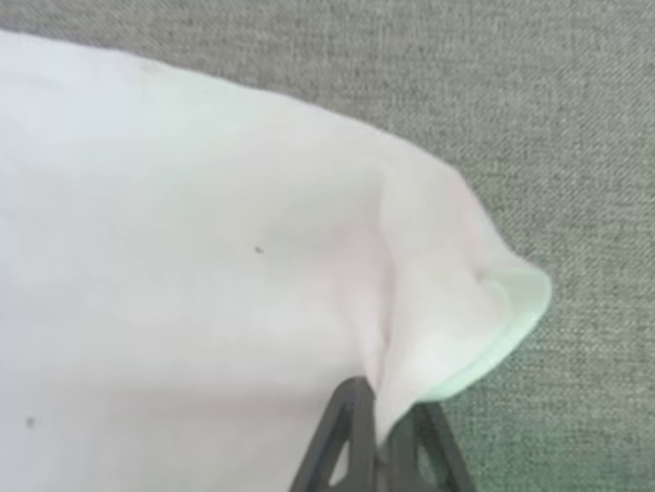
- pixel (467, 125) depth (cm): 12.8
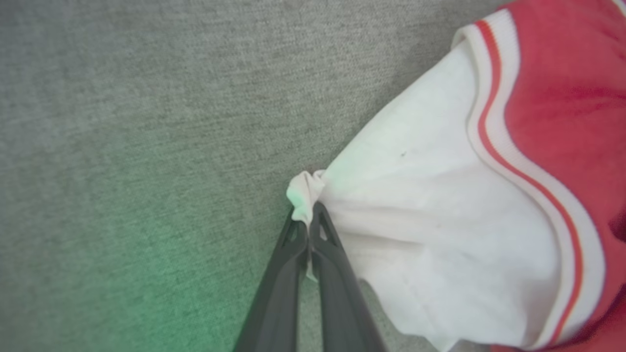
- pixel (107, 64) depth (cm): 7.6
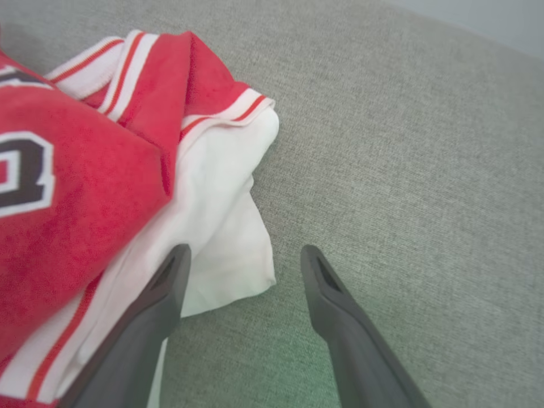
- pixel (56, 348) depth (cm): 7.8
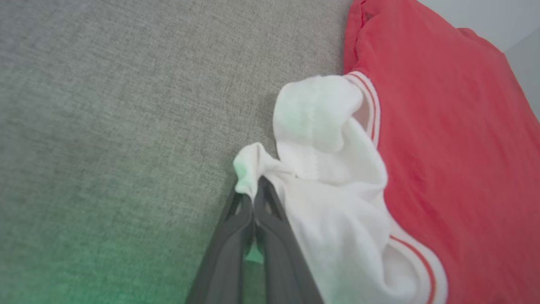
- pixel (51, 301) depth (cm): 7.5
